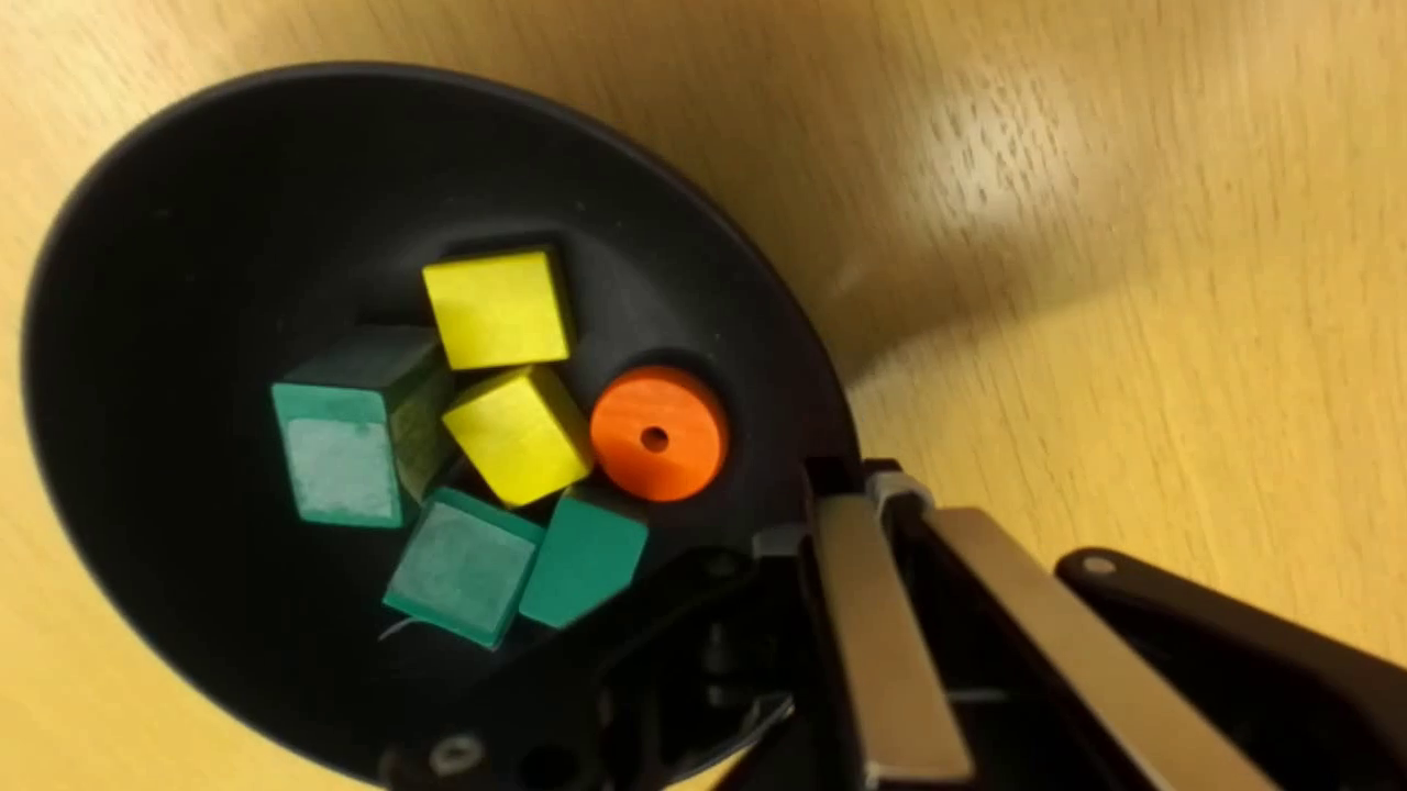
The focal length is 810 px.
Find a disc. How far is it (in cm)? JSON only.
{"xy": [660, 469], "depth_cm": 21.3}
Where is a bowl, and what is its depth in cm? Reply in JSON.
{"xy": [253, 210], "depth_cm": 17.4}
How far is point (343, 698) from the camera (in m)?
0.206
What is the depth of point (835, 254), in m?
0.201
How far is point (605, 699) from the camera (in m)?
0.090
